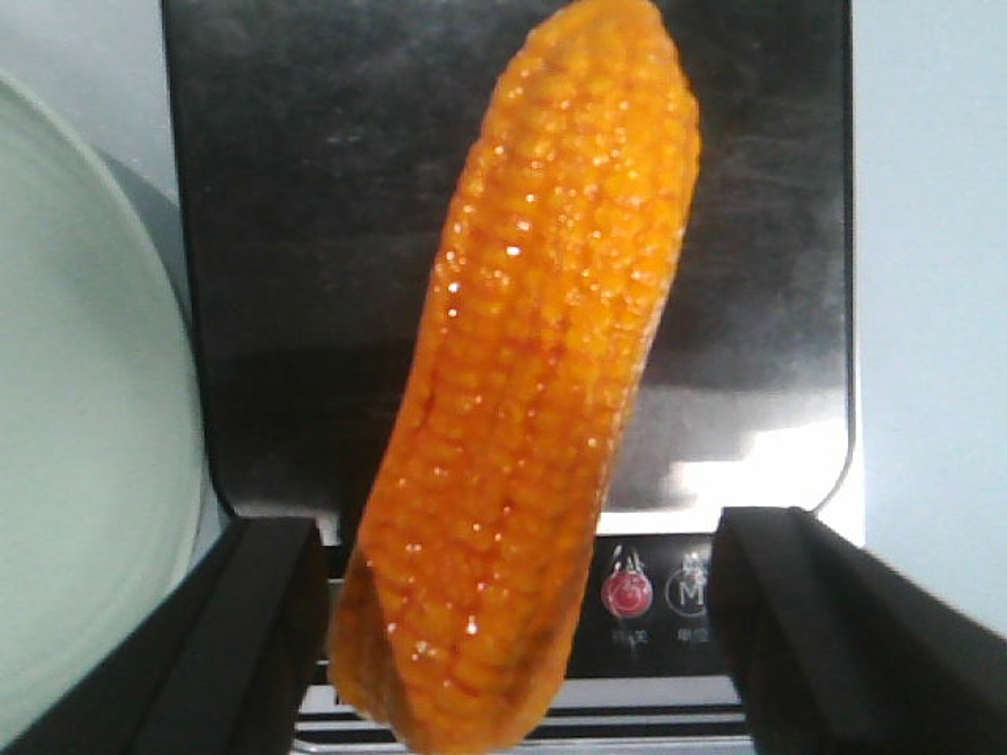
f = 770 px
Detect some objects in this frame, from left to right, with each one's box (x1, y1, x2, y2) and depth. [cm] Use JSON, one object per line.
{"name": "pale green plate", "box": [0, 76, 205, 747], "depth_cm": 20.4}
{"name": "black kitchen scale", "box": [164, 0, 853, 708], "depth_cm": 16.0}

